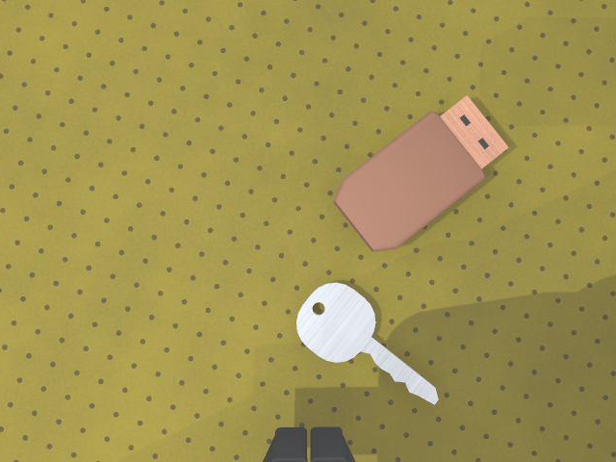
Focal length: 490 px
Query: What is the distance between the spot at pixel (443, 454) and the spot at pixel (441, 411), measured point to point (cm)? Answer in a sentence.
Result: I get 1.4 centimetres.
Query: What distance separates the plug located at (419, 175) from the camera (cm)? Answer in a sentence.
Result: That's 15.0 centimetres.
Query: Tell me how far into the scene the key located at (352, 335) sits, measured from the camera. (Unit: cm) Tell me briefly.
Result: Depth: 15.5 centimetres.
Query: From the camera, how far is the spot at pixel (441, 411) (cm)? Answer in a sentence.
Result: It's 15.7 centimetres away.
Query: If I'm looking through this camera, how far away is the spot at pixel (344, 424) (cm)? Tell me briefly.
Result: 15.7 centimetres.
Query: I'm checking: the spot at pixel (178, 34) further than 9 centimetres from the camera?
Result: yes
